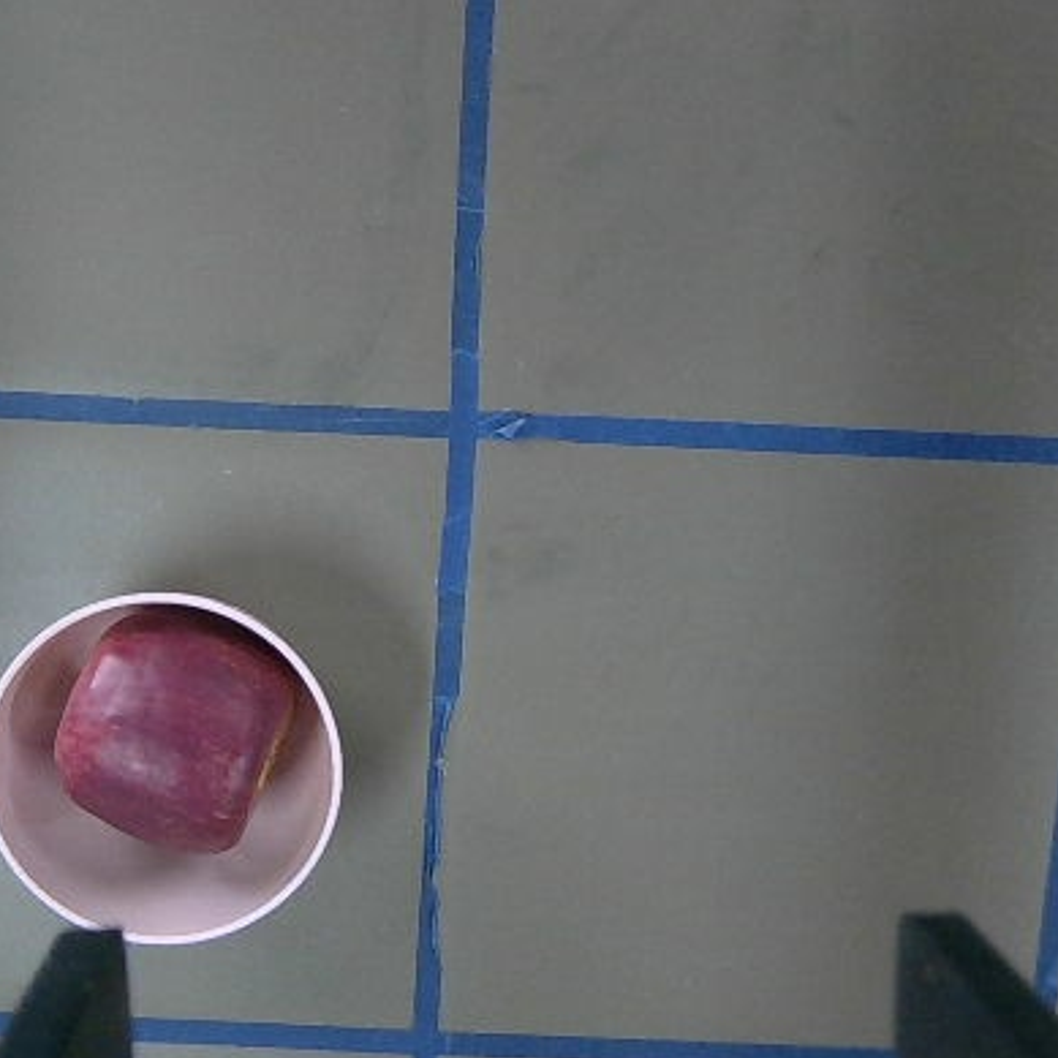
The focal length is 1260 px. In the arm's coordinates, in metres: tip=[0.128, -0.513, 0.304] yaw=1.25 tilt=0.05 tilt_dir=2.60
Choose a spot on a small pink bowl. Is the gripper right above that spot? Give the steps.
Small pink bowl: at (88, 871)
Going straight down, the gripper lands at: (442, 610)
Offset right in the image ≈ -0.124 m
Offset up in the image ≈ -0.082 m
Image right, in the arm's axes = (cos(yaw), sin(yaw)) = (cos(1.25), sin(1.25)) = (0.315, 0.949)
Image up, in the arm's axes = (-sin(yaw), cos(yaw)) = (-0.949, 0.315)
Move = offset right × image right + offset up × image up = -0.124 × (0.315, 0.949) + (-0.082) × (-0.949, 0.315) = (0.039, -0.144) m
New position = tip + move = (0.128, -0.513) + (0.039, -0.144) = (0.167, -0.657) m
Length of the move = √(0.039² + (-0.144)²) = 0.149 m
Lined up (within 0.02 m)? 0.149 ≥ 0.02, so no
